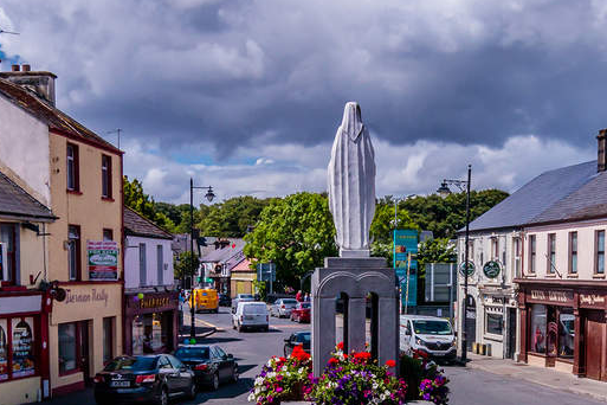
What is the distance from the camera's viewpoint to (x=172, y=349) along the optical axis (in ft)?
134

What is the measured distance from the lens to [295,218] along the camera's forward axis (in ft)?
247

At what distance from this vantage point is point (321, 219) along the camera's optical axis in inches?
2922

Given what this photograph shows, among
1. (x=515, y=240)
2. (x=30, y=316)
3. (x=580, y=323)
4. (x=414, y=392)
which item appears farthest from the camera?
(x=515, y=240)

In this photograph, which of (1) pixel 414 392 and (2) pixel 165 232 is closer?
(1) pixel 414 392

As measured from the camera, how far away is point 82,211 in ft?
102

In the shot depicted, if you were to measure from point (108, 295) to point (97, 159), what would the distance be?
16.8 feet

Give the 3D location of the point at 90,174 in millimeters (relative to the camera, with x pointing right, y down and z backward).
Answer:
(-7535, -932, -31937)

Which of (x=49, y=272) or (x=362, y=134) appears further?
(x=49, y=272)

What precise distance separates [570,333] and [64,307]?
20006 millimetres

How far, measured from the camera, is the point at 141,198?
58.1 m

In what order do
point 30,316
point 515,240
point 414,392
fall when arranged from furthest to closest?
point 515,240 > point 30,316 > point 414,392

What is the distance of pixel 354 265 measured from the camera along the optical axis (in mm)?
10209

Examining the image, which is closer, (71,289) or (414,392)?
(414,392)

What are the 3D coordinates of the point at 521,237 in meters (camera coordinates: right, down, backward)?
(10.23, 1.62, -39.68)

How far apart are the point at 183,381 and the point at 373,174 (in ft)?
55.1

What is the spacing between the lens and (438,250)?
6041 cm

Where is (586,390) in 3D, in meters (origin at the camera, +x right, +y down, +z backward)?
(9.86, 6.53, -28.81)

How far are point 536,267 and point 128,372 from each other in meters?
20.7

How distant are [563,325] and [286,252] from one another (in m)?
41.4

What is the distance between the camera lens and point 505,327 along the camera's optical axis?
4154 centimetres

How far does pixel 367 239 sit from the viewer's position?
10593mm

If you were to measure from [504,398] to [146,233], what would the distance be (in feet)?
58.9
